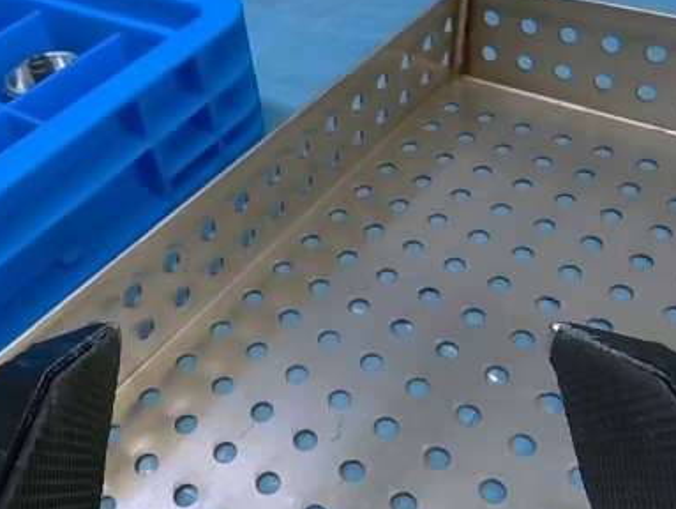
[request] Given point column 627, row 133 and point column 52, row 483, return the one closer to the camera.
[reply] Comparing point column 627, row 133 and point column 52, row 483, the smaller distance from the camera belongs to point column 52, row 483.
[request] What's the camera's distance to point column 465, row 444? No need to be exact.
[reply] Along the camera's viewing axis, point column 465, row 444 is 0.17m out.
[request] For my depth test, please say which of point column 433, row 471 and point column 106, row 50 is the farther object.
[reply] Between point column 433, row 471 and point column 106, row 50, the one lying at greater depth is point column 106, row 50.
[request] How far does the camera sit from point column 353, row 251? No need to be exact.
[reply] In camera coordinates, point column 353, row 251 has a depth of 0.22m.
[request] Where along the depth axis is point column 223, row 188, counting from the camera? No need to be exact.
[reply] The camera sees point column 223, row 188 at a depth of 0.20m.
